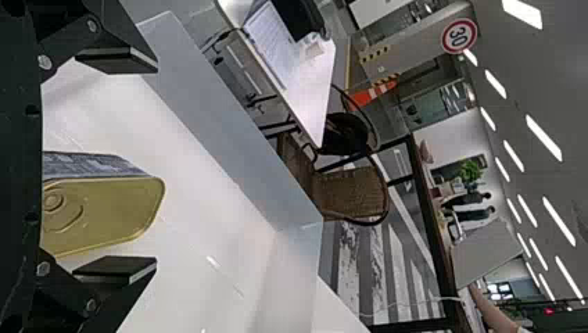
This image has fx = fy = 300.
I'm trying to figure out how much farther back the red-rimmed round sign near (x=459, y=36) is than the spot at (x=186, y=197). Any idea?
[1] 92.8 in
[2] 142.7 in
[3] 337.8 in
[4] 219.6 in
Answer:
[2]
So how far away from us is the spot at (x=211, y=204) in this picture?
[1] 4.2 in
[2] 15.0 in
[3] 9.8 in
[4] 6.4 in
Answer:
[2]
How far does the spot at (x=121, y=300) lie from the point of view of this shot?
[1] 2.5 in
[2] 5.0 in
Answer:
[2]
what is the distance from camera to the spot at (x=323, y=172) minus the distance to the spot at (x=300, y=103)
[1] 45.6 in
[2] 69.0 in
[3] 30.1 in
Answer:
[3]
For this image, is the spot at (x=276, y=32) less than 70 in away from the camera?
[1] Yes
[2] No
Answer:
[1]
